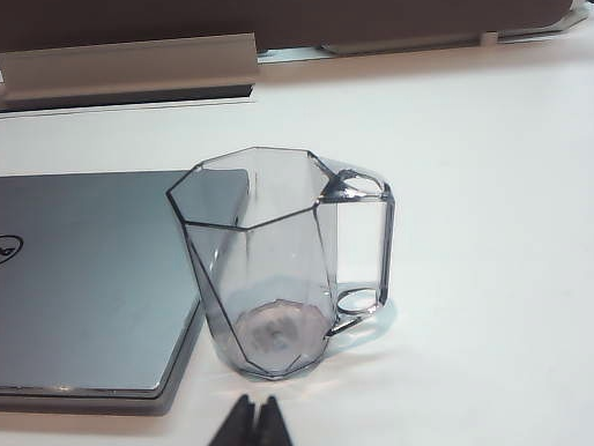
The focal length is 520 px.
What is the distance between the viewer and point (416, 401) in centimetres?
25.9

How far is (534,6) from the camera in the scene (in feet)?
2.224

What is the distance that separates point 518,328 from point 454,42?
548 mm

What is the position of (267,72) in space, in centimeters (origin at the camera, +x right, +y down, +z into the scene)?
(-4.1, -20.9, 72.6)

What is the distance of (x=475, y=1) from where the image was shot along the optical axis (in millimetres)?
677

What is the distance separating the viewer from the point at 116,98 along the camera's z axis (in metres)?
0.696

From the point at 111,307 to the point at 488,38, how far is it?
2.069ft

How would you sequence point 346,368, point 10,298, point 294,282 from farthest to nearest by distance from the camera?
1. point 10,298
2. point 346,368
3. point 294,282

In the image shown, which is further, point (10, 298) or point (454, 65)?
point (454, 65)

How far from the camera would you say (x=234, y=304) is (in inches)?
9.83

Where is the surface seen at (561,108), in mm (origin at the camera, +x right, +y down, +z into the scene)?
(268, -117, 529)

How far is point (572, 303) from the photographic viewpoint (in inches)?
11.94

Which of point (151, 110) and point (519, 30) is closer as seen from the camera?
point (151, 110)

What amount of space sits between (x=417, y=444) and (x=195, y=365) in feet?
0.410

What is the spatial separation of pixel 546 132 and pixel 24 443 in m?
0.471

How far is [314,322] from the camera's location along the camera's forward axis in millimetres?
265

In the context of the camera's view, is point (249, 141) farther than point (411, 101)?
No

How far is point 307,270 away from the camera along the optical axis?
9.64 inches

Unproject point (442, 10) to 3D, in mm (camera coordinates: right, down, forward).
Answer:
(191, -279, 686)

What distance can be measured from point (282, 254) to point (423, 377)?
0.104m

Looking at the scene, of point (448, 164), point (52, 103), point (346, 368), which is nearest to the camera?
point (346, 368)

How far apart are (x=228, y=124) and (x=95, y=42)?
0.296 metres

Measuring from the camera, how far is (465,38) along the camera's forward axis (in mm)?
723
